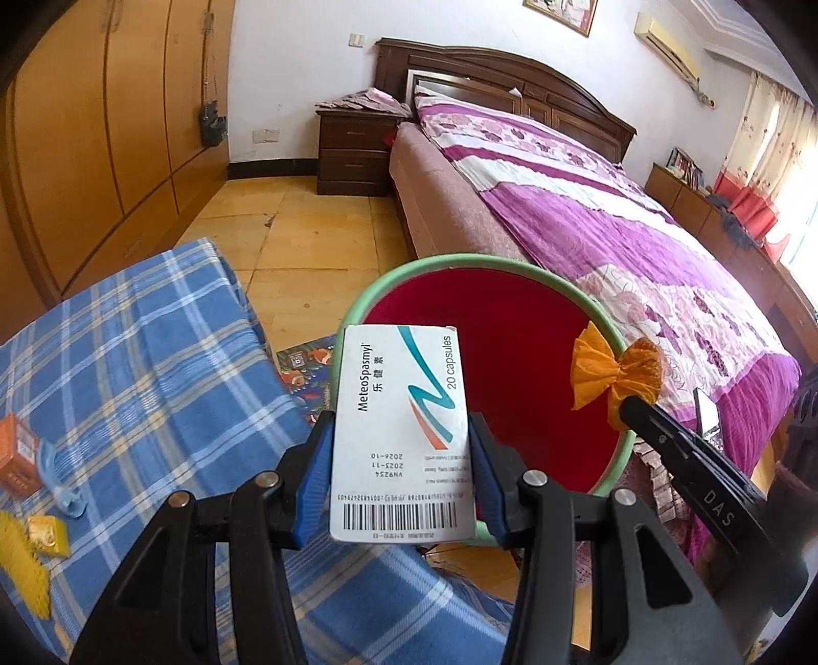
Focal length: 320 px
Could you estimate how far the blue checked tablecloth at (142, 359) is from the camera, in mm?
~188mm
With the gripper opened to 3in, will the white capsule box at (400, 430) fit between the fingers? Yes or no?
yes
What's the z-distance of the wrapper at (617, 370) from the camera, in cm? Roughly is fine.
~16cm
